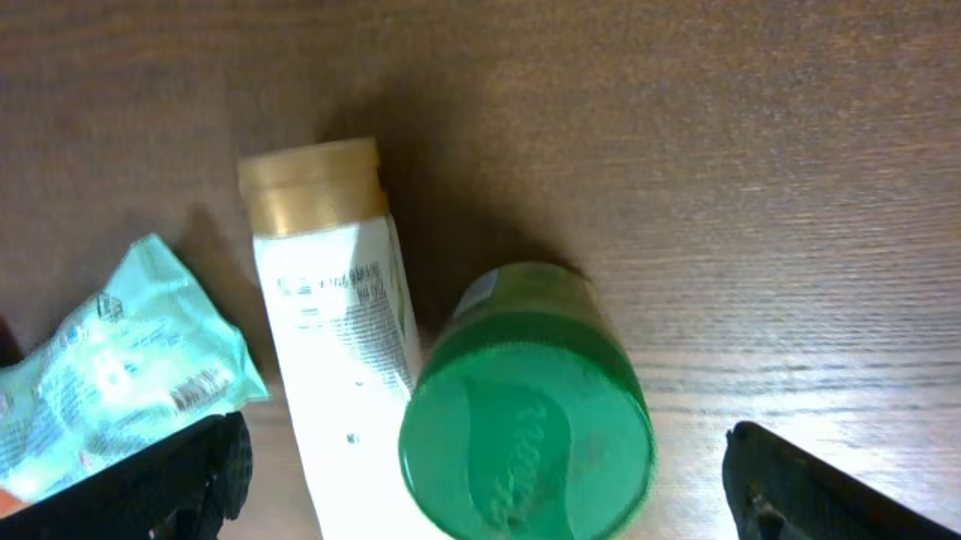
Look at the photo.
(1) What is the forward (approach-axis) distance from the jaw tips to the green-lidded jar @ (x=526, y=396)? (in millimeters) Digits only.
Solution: 24
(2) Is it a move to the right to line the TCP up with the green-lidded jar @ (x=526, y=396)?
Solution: yes
